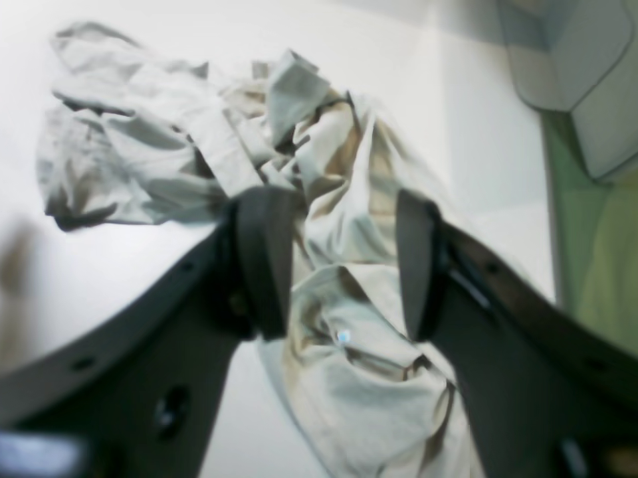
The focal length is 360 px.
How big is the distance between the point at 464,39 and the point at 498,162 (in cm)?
20.1

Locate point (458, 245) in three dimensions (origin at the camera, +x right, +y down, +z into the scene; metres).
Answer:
(0.034, 0.002, 0.086)

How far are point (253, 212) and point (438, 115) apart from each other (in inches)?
14.43

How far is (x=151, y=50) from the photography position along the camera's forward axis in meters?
0.375

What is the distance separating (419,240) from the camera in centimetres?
9.7

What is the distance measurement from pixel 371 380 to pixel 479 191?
0.222 m

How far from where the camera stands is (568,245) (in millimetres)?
344

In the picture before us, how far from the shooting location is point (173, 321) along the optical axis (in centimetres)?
6.9

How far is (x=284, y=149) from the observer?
0.314 m

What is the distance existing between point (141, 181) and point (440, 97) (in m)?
0.324

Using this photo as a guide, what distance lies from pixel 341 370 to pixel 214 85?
26.9 centimetres

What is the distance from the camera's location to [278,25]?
1.389 feet

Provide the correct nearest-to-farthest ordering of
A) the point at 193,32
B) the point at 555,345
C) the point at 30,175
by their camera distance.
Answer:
the point at 555,345 < the point at 30,175 < the point at 193,32

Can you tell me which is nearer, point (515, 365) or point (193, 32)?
point (515, 365)

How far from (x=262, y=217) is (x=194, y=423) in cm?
4.7

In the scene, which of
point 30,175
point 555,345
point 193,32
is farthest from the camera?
point 193,32

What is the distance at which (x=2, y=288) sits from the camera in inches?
10.37

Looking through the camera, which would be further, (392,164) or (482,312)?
(392,164)

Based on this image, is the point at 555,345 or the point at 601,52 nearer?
the point at 555,345

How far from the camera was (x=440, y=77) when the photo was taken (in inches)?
16.83

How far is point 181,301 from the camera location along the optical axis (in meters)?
0.073

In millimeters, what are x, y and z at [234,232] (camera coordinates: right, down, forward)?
(-20, -2, 90)

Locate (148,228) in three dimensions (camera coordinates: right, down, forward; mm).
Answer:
(-133, -8, 295)
